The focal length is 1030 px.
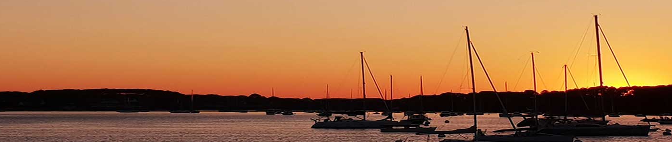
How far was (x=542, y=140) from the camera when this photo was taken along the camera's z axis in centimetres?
7145

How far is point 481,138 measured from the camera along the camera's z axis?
67481 mm

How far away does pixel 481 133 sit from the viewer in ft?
223

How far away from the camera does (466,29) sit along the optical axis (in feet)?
217

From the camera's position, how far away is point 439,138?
259 feet

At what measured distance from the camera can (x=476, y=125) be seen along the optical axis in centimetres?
6109

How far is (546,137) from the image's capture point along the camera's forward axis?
2870 inches
